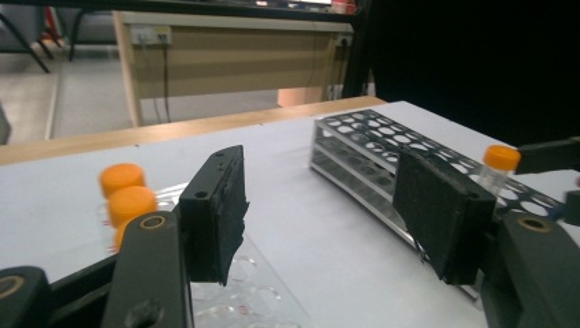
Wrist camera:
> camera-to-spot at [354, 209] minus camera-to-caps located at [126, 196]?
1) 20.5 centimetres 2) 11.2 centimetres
1
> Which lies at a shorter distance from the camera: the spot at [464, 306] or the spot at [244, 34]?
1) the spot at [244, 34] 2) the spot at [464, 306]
2
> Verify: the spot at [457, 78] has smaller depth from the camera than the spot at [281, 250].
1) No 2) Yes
1
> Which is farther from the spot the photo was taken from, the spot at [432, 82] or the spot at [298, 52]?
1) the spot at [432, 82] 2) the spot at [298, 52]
2
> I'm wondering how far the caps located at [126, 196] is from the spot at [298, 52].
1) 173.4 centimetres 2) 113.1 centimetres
1
